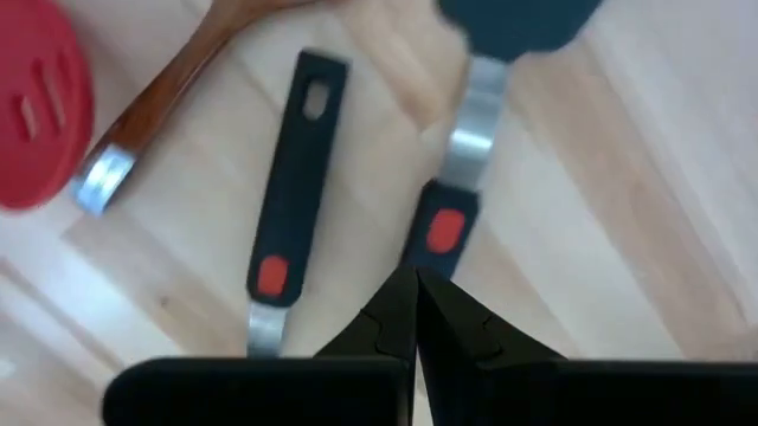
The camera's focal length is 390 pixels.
If the camera photo were rotated 180 degrees, which side of the black handle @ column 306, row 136 would the black turner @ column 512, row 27 appear on: left or right? left
If the picture were flipped upside down, would the black handle be above the black turner? yes
If the black turner should be pushed toward the black handle, do the fingers go on its right or left side in the camera image? right
